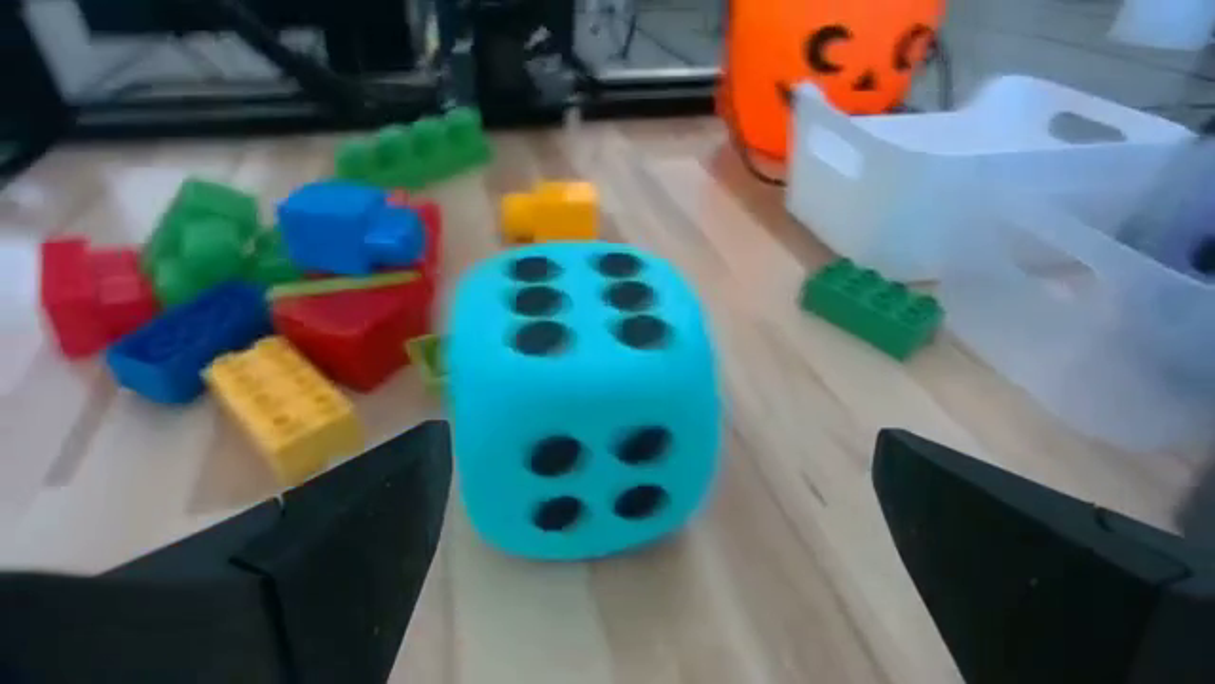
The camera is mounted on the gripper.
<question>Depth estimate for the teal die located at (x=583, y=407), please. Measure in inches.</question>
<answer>6.5</answer>
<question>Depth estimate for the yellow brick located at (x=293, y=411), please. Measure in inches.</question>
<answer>9.1</answer>
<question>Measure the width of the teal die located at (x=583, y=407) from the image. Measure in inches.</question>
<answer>2.9</answer>
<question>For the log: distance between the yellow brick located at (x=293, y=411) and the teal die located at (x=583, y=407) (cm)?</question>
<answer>13.1</answer>
